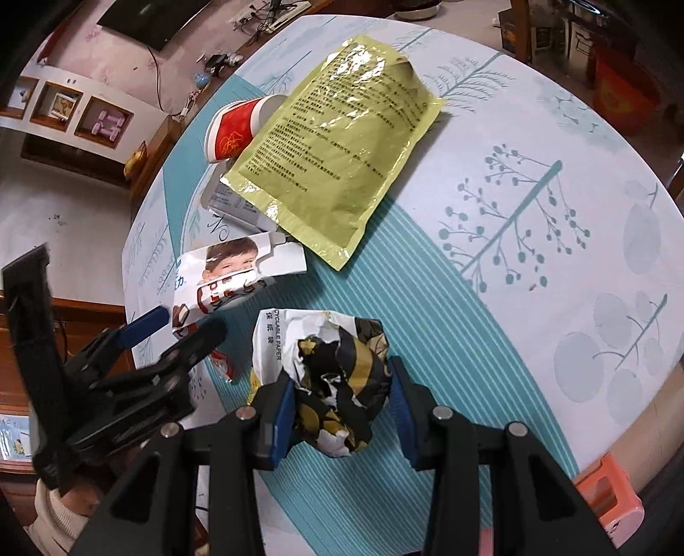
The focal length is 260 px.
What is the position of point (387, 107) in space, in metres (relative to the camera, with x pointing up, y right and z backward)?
(0.114, 0.027, -0.129)

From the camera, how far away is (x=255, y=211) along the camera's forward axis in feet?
0.61

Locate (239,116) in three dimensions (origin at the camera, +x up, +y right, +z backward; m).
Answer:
(0.150, -0.088, -0.171)

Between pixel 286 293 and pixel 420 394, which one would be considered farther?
pixel 286 293

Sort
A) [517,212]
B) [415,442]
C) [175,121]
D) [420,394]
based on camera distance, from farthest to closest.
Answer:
[175,121], [517,212], [420,394], [415,442]

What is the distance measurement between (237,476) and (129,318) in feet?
1.65

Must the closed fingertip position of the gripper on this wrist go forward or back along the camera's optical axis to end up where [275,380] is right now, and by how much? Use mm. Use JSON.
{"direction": "back", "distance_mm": 26}

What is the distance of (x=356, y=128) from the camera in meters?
0.14

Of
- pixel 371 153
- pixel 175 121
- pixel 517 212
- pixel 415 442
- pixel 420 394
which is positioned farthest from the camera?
pixel 175 121

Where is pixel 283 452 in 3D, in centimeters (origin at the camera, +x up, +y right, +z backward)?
(-5.0, -1.9, -7.1)

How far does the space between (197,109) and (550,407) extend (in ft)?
5.97

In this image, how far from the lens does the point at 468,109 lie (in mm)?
135

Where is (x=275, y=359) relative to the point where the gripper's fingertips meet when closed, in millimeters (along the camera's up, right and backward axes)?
(10, -29, 25)

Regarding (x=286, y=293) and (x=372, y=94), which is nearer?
(x=372, y=94)

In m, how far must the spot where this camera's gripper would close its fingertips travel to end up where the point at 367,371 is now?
0.03

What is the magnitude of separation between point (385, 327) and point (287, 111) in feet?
0.53

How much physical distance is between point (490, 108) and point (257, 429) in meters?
0.22

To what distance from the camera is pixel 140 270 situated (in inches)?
14.15

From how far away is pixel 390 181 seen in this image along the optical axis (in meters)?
0.15

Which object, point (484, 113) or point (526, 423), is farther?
point (484, 113)

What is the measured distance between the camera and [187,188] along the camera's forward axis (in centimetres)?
29.8

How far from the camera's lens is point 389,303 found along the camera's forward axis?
152mm

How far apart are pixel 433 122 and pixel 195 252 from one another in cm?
19.1

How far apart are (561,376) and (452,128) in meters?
0.17

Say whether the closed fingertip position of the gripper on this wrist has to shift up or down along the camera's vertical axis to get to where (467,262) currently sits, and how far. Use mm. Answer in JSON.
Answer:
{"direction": "up", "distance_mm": 54}

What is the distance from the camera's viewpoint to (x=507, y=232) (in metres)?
0.12

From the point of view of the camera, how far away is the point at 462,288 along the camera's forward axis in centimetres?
13.3
